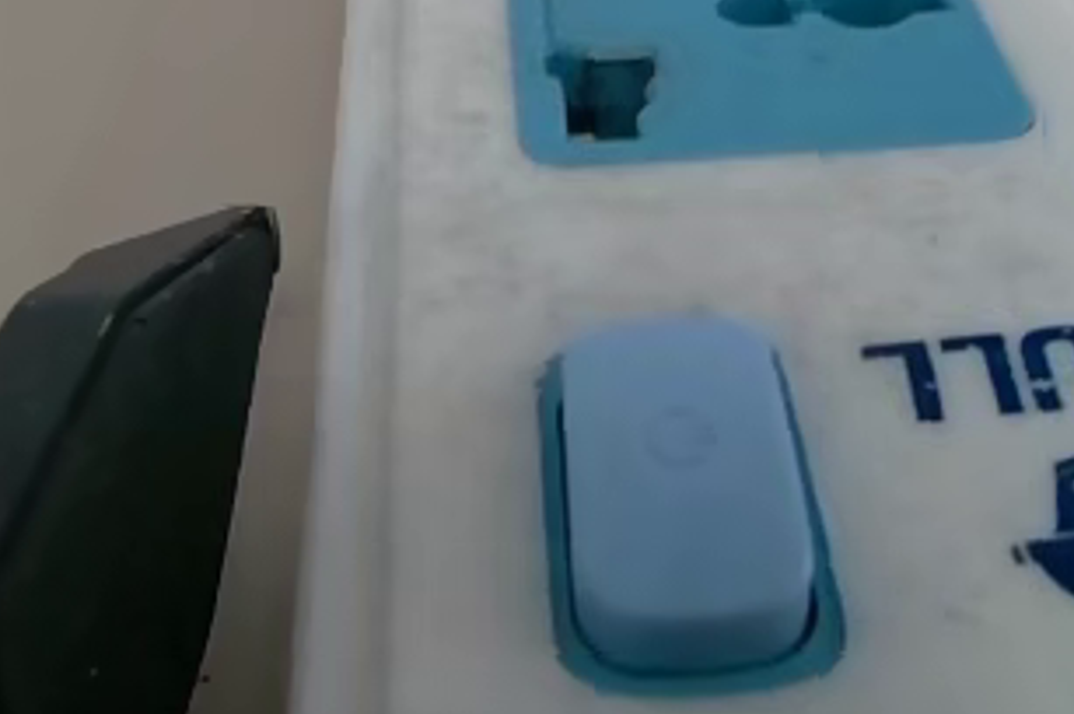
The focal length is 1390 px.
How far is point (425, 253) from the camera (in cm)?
7.8
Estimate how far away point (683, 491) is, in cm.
6.3
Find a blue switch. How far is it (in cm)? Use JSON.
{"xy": [690, 554], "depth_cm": 6.1}
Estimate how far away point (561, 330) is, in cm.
7.4
